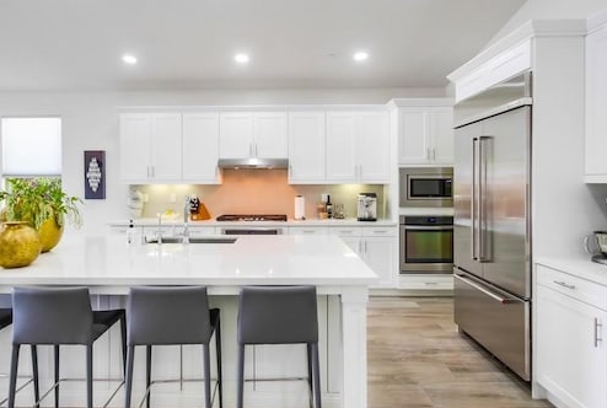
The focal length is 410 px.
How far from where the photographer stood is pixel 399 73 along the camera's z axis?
5426 mm

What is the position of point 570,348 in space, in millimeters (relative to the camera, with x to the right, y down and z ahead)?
(1517, 825, 2454)

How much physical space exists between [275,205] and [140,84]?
2.54 meters

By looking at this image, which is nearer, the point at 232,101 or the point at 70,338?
the point at 70,338

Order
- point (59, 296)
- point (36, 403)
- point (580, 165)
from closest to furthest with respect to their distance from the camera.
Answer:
point (59, 296) → point (36, 403) → point (580, 165)

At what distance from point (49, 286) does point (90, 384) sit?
20.8 inches

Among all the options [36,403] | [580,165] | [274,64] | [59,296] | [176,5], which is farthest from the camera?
[274,64]

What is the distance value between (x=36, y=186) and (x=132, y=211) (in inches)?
123

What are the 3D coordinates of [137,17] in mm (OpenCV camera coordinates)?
(-1766, -1970, 4195)

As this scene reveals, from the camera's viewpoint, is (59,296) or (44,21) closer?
(59,296)

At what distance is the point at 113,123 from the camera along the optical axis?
567 centimetres

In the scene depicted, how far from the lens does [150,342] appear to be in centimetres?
188

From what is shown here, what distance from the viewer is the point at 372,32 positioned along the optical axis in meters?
4.59

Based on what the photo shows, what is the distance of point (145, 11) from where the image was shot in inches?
162

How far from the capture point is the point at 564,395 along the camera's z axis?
2495 mm

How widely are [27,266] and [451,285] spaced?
178 inches

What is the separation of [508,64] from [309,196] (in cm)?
326

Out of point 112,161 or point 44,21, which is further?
point 112,161

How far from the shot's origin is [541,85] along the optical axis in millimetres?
2767

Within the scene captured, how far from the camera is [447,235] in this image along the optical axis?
5161 mm

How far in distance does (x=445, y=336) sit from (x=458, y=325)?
16 centimetres

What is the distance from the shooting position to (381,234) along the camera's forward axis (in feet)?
17.0

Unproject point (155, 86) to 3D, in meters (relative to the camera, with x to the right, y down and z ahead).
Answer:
(-2.09, -1.65, 5.59)
